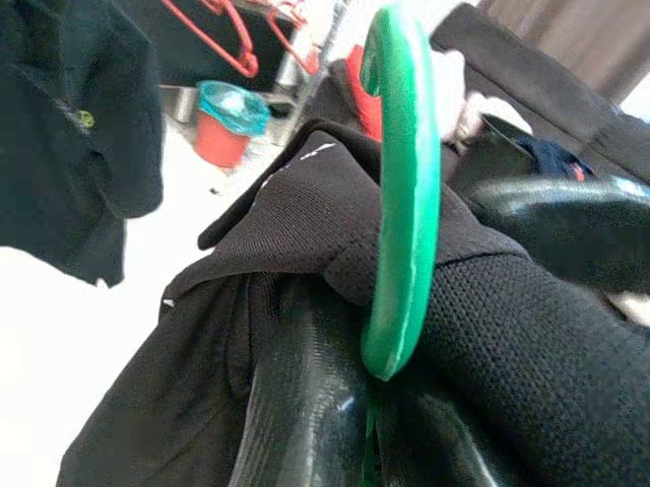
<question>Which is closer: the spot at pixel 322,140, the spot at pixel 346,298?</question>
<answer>the spot at pixel 346,298</answer>
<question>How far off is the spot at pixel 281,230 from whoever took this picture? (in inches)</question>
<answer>3.3 inches</answer>
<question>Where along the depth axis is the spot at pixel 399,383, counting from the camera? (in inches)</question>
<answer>2.4 inches</answer>
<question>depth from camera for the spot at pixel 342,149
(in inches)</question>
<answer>4.4 inches</answer>
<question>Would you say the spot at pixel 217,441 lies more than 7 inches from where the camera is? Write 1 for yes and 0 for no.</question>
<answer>0</answer>
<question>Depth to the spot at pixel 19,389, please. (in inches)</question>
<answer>30.5 inches</answer>
